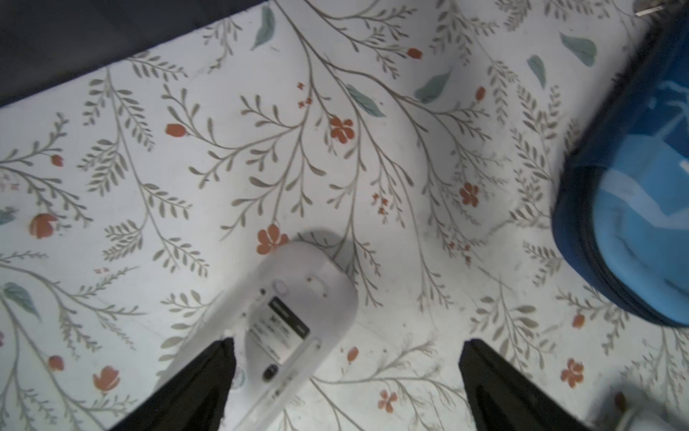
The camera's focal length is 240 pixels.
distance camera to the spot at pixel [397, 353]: 0.14 metres
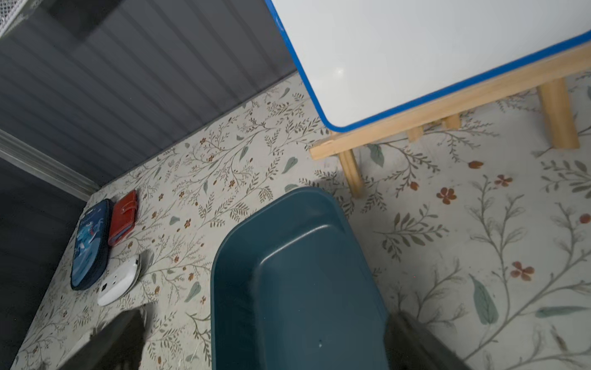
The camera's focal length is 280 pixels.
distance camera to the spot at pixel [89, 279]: 0.54 metres
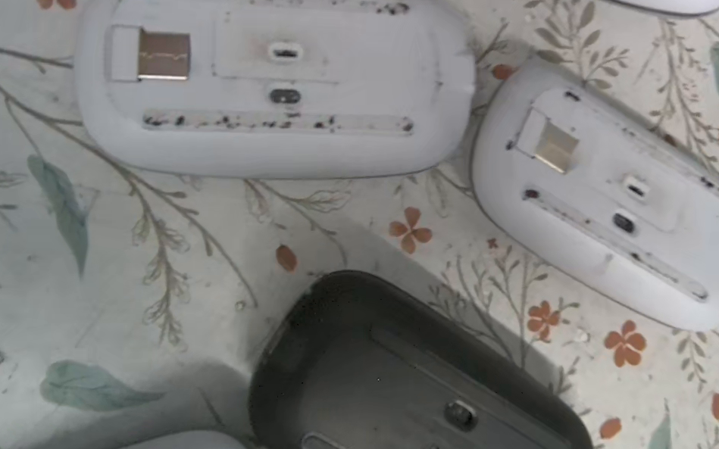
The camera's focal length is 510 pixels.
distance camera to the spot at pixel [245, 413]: 0.17 metres
